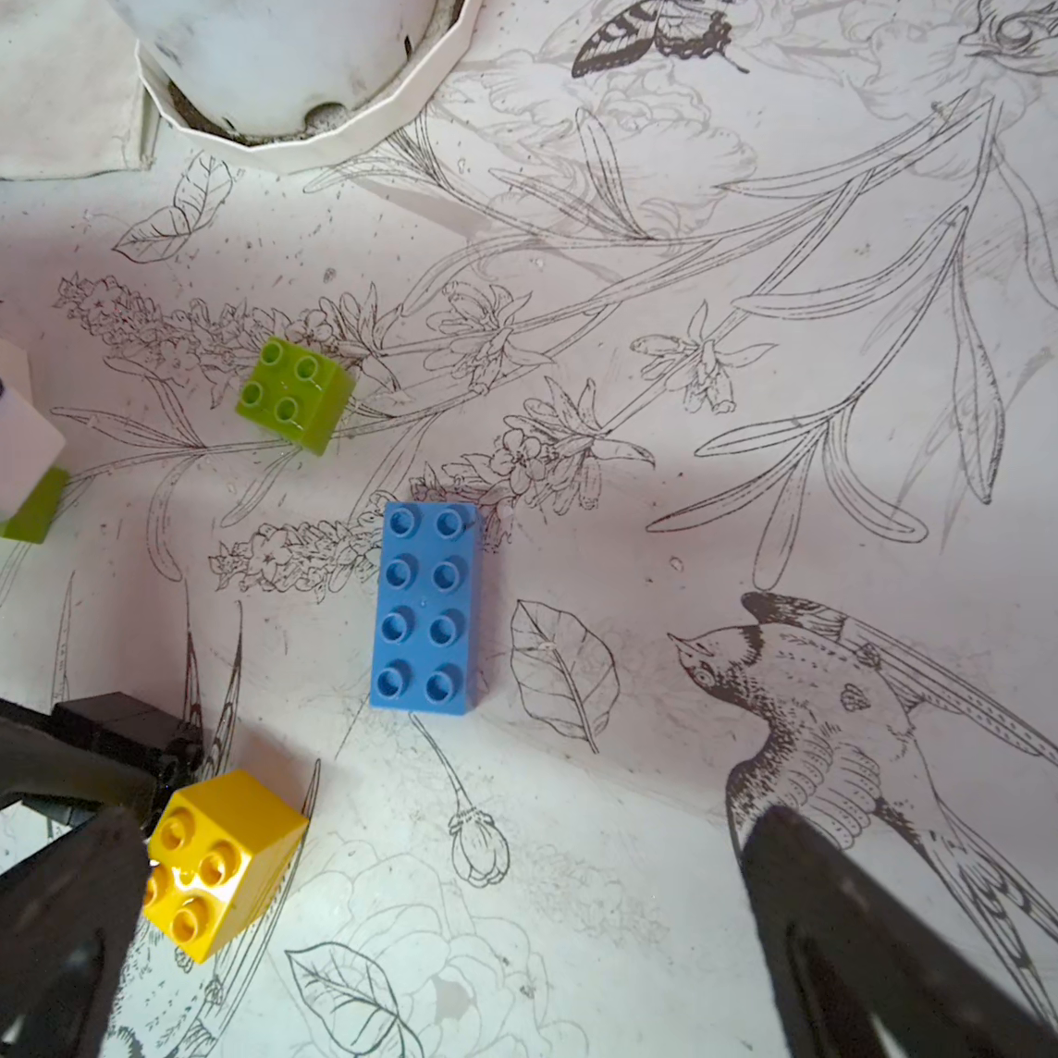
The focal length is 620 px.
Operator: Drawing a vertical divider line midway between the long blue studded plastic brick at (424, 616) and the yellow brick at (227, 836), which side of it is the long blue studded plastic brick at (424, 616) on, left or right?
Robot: right
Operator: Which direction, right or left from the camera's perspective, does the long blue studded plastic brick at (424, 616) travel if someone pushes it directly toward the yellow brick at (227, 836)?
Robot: left
